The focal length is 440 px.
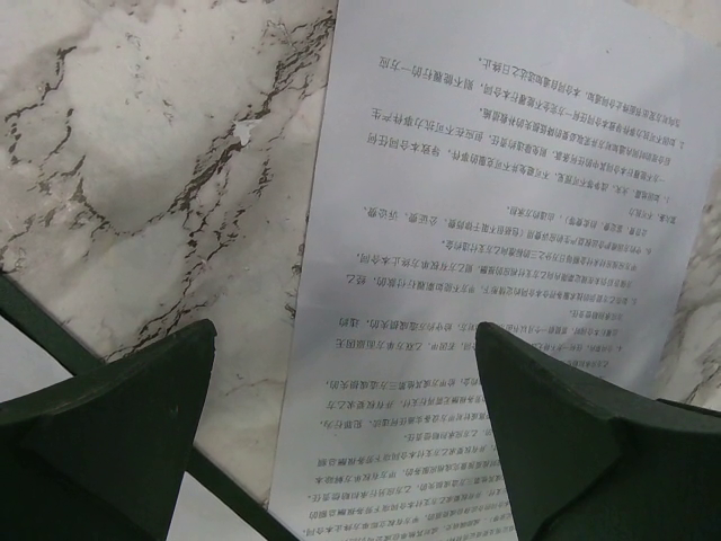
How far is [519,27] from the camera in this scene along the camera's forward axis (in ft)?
0.557

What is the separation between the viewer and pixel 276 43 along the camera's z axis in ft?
0.464

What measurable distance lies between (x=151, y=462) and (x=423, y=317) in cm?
11.3

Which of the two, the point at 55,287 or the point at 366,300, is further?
the point at 366,300

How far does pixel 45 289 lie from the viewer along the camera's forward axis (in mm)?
135

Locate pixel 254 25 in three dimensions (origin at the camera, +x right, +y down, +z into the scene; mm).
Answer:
(-35, -79, 138)

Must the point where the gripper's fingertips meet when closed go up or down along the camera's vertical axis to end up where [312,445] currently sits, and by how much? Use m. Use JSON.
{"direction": "down", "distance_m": 0.051}

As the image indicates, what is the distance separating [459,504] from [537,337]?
0.092 metres

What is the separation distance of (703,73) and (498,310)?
0.152 m

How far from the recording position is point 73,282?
0.137 metres

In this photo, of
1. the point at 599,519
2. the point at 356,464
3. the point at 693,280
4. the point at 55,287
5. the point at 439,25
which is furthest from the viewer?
the point at 693,280

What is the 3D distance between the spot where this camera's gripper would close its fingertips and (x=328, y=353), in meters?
0.028

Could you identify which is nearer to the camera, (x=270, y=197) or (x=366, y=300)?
(x=270, y=197)

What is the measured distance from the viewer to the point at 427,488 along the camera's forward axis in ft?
0.685

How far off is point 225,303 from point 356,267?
5.0 centimetres

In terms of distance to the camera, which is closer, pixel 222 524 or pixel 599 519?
pixel 599 519

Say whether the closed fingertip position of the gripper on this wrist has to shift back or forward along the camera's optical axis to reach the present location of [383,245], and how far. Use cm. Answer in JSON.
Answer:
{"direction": "forward", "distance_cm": 2.2}

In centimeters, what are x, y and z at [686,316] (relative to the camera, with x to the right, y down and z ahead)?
(18.3, 2.3, 24.8)

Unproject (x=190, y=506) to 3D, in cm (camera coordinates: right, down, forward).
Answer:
(-6.6, 8.8, 16.7)

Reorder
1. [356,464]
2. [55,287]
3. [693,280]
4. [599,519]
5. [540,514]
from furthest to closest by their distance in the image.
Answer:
1. [693,280]
2. [356,464]
3. [55,287]
4. [540,514]
5. [599,519]

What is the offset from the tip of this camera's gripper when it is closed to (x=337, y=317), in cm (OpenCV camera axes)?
(-0.4, -0.3, 2.3)

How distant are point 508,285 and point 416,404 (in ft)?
0.219

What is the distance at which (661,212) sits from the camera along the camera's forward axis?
220 millimetres

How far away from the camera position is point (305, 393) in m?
0.174

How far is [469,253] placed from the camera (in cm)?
18.5

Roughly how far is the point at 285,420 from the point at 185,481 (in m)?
0.042

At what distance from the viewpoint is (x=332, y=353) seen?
17.5 centimetres
